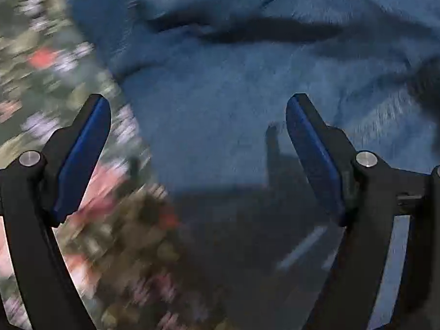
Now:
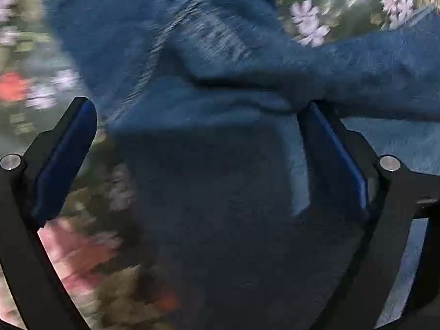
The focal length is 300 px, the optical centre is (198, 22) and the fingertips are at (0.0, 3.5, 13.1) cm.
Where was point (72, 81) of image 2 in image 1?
[89, 50]
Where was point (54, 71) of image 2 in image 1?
[75, 44]
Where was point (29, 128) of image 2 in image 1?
[57, 85]
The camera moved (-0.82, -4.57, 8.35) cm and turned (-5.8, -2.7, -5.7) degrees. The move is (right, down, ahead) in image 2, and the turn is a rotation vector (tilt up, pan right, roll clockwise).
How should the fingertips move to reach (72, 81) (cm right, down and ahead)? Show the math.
Match in image 1: (89, 50)
Lens distortion: noticeable, but triangulation still works here
Without the rotation = (89, 50) rotated by (5.8, 2.7, 5.7) degrees = (104, 9)
Parallax in y = 9 - 81 = -72 px
Pixels from centre = 9 - 22 = -13 px
Depth = (focal length * move down - pixels from centre * move ahead) / parallax = (300 * (-4.57) - (-13) * 8.35) / (-72) = (-1371 - (-108.55)) / (-72) = -1262.45 / (-72) = 17.5 cm
Right of the camera ≈ -8.0 cm
Down from the camera ≈ 3.8 cm
From the fingertips = (right, down, depth) - fingertips = (-8.0, 3.8, 17.5) - (0.0, 3.5, 13.1) = (-8.0, 0.3, 4.4) cm
Is that point where the fingertips would close? no
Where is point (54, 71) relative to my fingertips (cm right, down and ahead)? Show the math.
Match in image 1: (75, 44)
Lens distortion: noticeable, but triangulation still works here
Without the rotation = (75, 44) rotated by (5.8, 2.7, 5.7) degrees = (91, 2)
Parallax in y = 2 - 71 = -69 px
Pixels from centre = 2 - 22 = -20 px
Depth = (focal length * move down - pixels from centre * move ahead) / parallax = (300 * (-4.57) - (-20) * 8.35) / (-69) = (-1371 - (-167)) / (-69) = -1204 / (-69) = 17.4 cm
Right of the camera ≈ -9.3 cm
Down from the camera ≈ 3.1 cm
From the fingertips = (right, down, depth) - fingertips = (-9.3, 3.1, 17.4) - (0.0, 3.5, 13.1) = (-9.3, -0.4, 4.3) cm
Is that point where the fingertips would close? no
